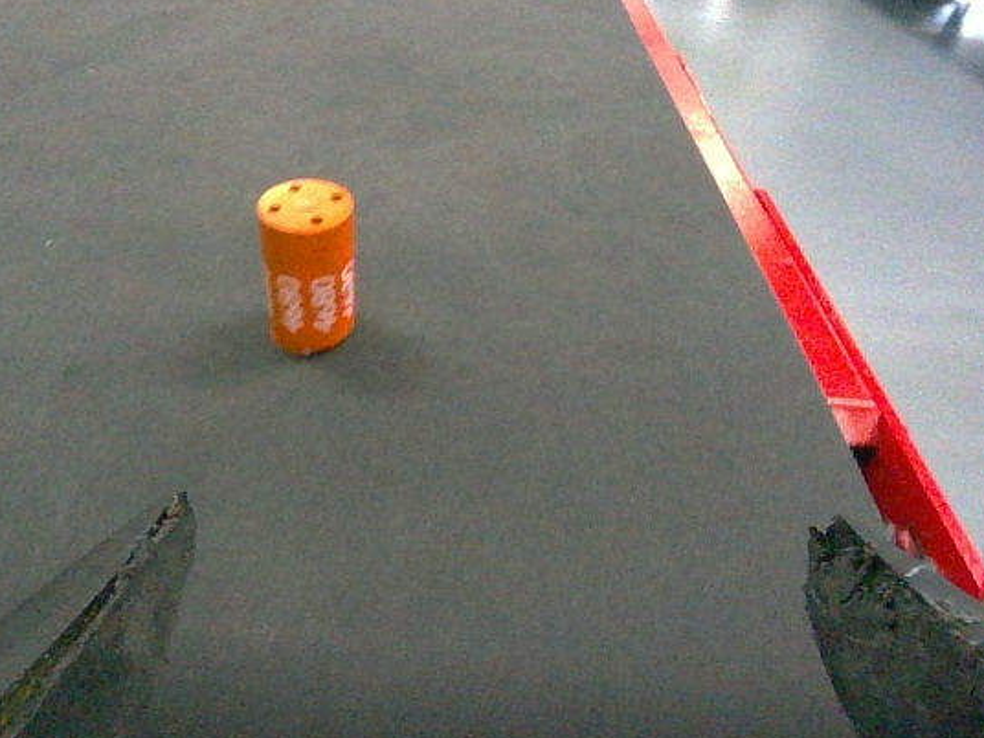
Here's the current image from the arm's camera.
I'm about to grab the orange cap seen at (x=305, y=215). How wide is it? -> 4.1 cm
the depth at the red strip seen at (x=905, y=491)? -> 35.8 cm
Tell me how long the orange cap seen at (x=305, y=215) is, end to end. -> 8.6 cm
